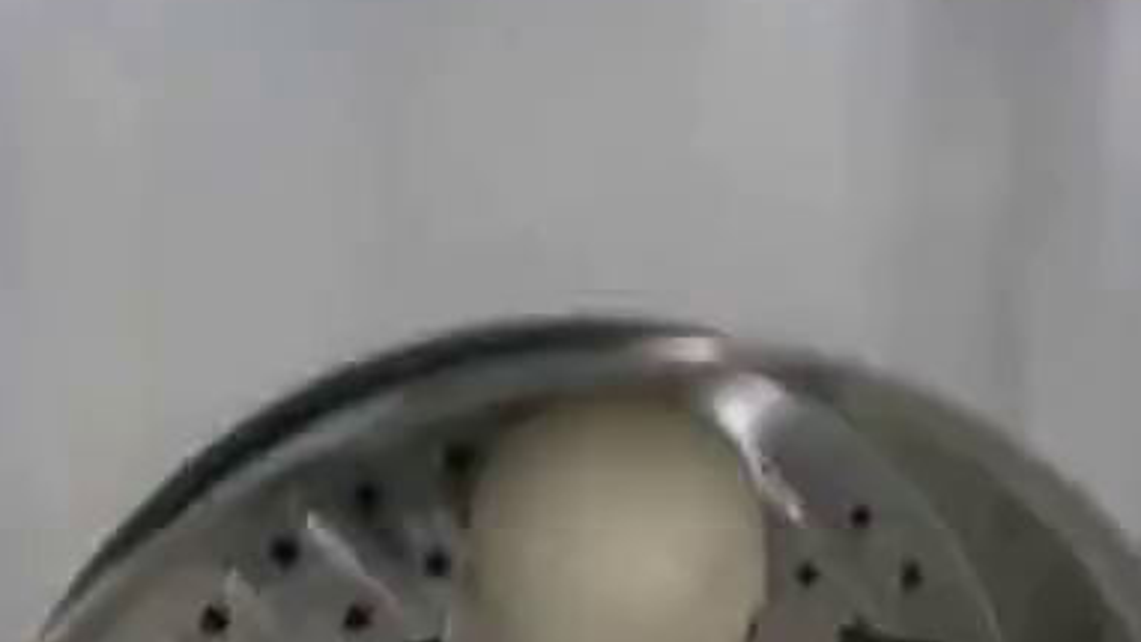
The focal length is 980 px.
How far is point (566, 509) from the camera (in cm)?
21.3
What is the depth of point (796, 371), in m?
0.19
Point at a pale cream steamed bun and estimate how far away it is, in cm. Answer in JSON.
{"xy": [616, 550], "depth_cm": 21.0}
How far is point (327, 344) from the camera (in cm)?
37.6
